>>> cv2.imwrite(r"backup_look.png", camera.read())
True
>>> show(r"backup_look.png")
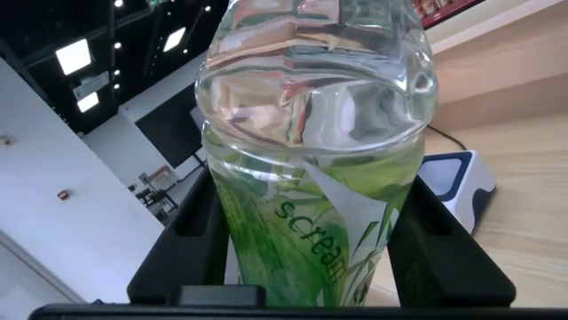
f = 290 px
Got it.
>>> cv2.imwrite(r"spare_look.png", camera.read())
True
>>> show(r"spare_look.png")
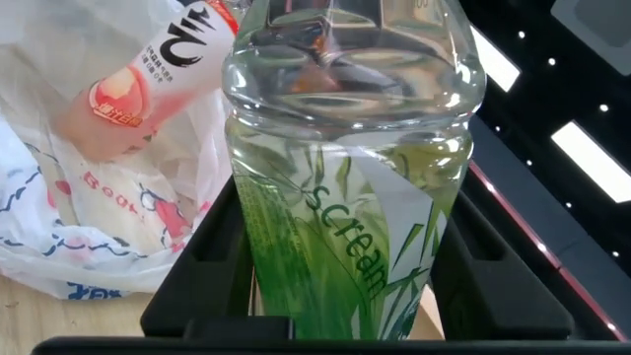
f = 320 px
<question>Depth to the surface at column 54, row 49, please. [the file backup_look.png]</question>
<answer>3.3 metres.</answer>
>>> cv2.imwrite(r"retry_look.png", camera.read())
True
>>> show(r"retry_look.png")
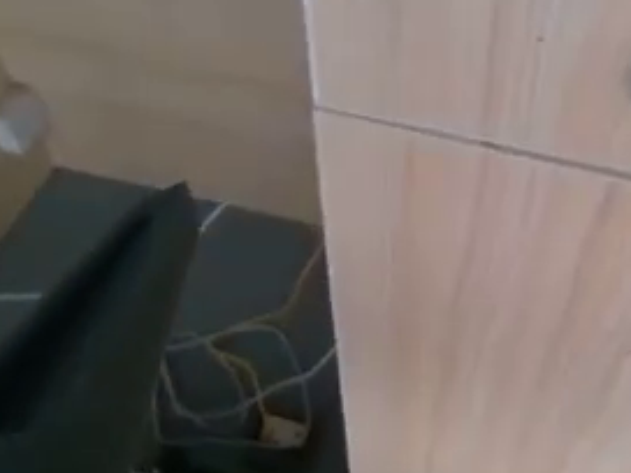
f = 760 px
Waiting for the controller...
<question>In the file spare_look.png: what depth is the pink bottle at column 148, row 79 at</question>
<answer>0.3 metres.</answer>
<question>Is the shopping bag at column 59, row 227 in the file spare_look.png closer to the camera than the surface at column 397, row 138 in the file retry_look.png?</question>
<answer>Yes.</answer>
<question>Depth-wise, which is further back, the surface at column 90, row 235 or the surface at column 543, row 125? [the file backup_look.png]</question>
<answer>The surface at column 90, row 235.</answer>
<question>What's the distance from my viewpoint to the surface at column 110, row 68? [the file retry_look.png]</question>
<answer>1.3 metres.</answer>
